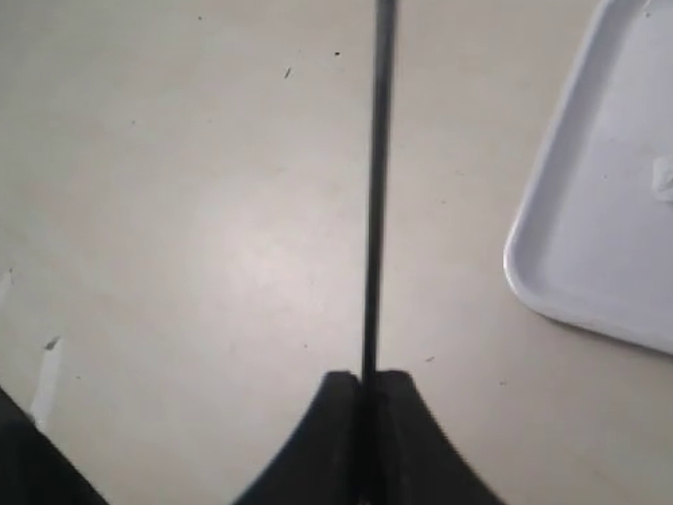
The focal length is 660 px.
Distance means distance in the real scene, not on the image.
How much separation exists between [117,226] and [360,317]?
9.38 inches

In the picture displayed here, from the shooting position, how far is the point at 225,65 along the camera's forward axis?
1.725 feet

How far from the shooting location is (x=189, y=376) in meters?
0.411

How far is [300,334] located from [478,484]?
30.1 cm

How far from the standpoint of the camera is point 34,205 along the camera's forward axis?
590 millimetres

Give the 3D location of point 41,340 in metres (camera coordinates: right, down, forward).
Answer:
(-0.217, 0.064, 0.506)

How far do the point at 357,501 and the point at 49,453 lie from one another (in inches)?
16.47

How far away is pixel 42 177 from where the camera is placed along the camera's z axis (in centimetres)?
60.4

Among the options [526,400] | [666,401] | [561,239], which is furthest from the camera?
[561,239]

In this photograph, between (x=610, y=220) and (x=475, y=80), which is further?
(x=475, y=80)

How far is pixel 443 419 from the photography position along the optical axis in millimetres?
314

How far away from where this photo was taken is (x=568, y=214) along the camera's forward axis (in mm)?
321

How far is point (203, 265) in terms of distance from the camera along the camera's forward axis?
445mm

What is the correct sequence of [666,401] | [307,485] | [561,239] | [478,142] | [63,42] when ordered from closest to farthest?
[307,485]
[666,401]
[561,239]
[478,142]
[63,42]

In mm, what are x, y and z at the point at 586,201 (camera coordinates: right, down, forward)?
(122, -25, 319)

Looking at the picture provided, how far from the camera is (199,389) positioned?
1.319 feet

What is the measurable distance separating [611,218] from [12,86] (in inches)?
25.09

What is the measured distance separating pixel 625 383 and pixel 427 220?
0.442 ft

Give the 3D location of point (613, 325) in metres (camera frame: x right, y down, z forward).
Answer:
(0.119, 0.031, 0.282)

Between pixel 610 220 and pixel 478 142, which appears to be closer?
pixel 610 220

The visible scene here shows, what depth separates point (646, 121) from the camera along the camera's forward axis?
319 mm

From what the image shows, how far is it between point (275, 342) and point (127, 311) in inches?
5.30
